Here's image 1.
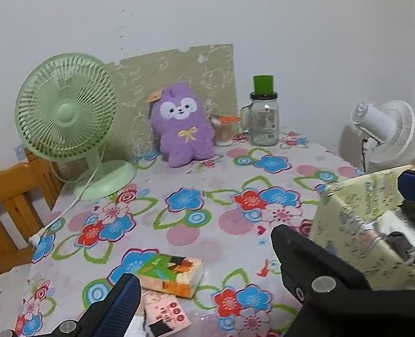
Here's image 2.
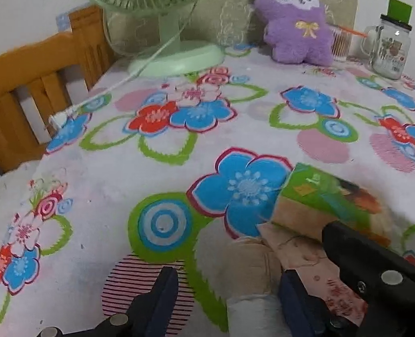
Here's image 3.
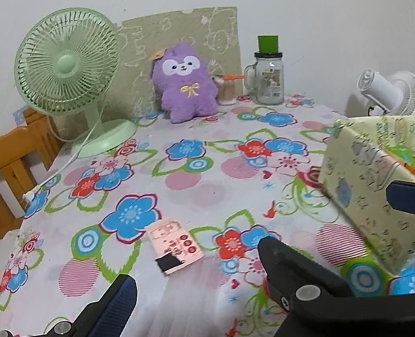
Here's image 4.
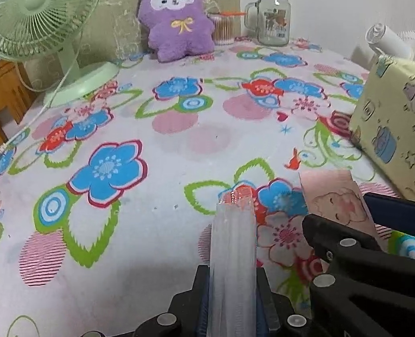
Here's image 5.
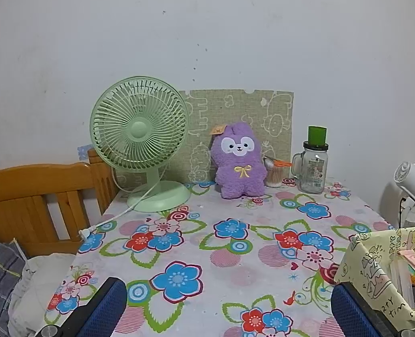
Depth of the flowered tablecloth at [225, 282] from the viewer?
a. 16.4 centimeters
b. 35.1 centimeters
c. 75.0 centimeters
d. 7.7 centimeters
b.
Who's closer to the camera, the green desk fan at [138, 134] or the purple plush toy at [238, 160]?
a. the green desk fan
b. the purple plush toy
a.
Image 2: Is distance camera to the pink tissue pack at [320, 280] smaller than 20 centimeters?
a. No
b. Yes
b.
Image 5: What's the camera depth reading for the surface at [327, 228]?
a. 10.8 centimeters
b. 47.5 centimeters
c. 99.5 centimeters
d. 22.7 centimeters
b.
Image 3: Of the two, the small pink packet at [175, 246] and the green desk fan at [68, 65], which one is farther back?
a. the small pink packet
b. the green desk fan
b.
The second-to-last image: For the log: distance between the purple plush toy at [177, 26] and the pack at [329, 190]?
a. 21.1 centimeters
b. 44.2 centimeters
b.
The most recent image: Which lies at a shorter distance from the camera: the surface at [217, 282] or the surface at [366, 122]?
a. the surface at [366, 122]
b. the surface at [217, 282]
b.
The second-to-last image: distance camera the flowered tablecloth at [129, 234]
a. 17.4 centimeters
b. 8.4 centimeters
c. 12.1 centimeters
a.
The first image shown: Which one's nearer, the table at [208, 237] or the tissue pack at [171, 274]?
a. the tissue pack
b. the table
a.
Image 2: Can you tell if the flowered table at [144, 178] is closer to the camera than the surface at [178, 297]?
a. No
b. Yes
a.
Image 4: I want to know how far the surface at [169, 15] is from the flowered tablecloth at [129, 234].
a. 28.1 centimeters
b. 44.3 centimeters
b.
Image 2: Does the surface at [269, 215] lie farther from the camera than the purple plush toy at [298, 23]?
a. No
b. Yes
a.
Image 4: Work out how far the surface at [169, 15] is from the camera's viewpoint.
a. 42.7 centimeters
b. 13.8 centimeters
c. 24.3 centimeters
a.
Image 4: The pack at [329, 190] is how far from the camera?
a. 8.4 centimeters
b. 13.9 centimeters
b.
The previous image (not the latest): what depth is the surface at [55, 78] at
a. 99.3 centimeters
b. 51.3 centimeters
b.
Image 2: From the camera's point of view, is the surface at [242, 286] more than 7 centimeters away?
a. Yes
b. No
a.
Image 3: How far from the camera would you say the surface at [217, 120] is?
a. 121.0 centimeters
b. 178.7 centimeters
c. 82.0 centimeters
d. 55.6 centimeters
d.
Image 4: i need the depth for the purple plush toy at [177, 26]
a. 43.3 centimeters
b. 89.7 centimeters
a.
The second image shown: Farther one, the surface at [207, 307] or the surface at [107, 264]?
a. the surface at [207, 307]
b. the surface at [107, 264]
b.
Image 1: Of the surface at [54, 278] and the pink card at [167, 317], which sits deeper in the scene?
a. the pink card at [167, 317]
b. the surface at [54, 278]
b.
